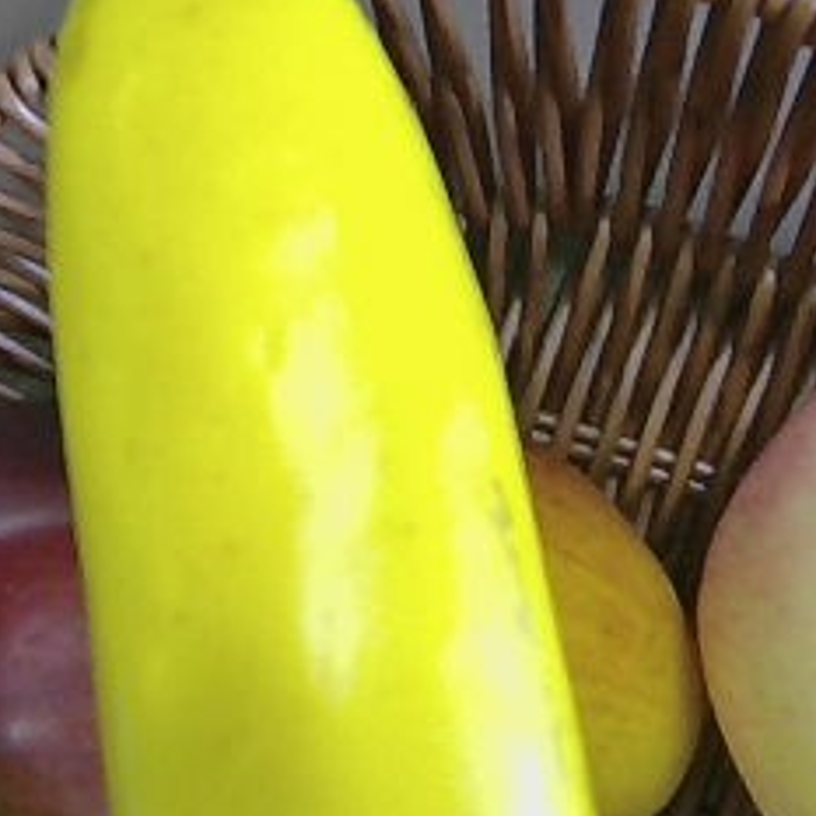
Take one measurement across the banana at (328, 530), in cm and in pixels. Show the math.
Actual span ≈ 3.3 cm
Endpoints: (85, 574), (526, 496)
Span in the image = sqrt((526 - 85)^2 + (574 - 496)^2) = 448 px
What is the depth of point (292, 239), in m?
0.12
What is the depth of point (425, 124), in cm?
22.0
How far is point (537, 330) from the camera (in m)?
0.23
